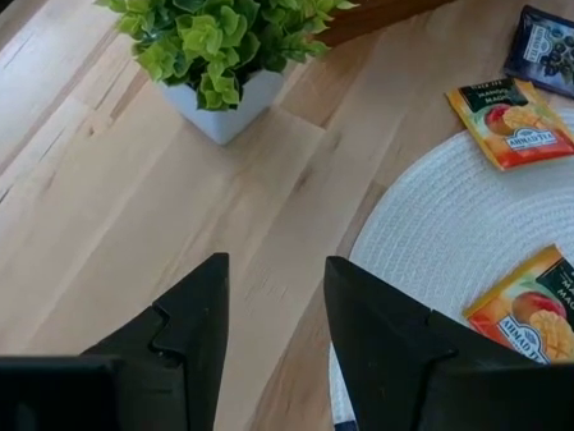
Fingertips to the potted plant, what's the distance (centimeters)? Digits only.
11.8
